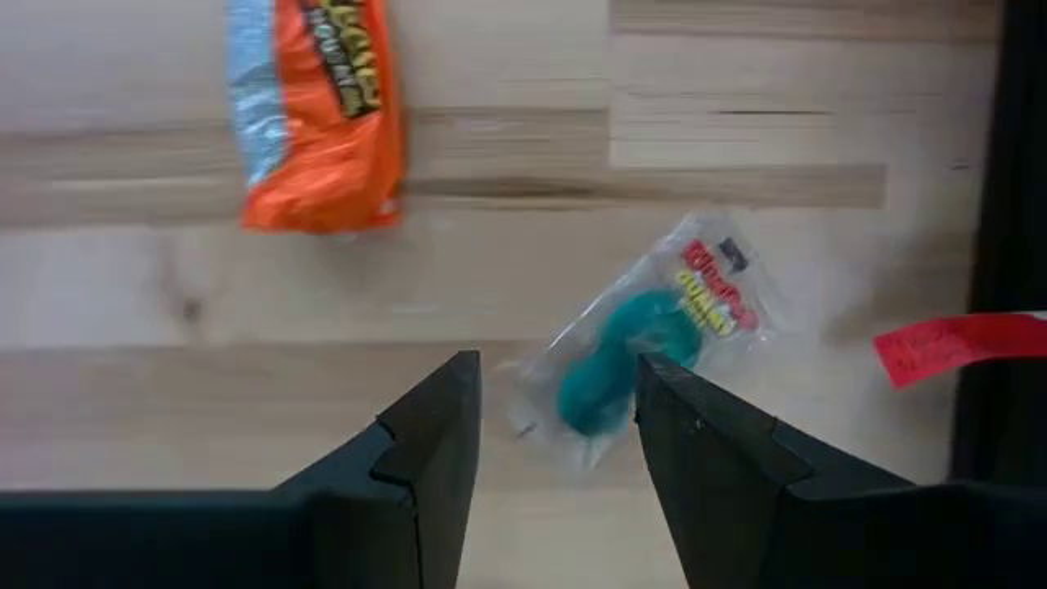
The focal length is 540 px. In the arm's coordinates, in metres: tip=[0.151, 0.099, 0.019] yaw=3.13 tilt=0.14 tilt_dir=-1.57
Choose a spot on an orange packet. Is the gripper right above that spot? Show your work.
Orange packet: at (319, 105)
Going straight down, the gripper lands at: (562, 337)
Gap right in the picture ≈ -0.055 m
Gap up in the picture ≈ 0.057 m
Picture right, in the arm's axes = (cos(yaw), sin(yaw)) = (cos(3.13), sin(3.13)) = (-1.000, 0.012)
Picture up, in the arm's axes = (-sin(yaw), cos(yaw)) = (-0.012, -1.000)
Move = gap right × picture right + gap up × picture up = -0.055 × (-1.000, 0.012) + 0.057 × (-0.012, -1.000) = (0.054, -0.058) m
Target = tip + move = (0.151, 0.099) + (0.054, -0.058) = (0.205, 0.041) m
Distance to move = √(0.054² + (-0.058)²) = 0.079 m
Lined up (within 0.02 m)? 0.079 ≥ 0.02, so no
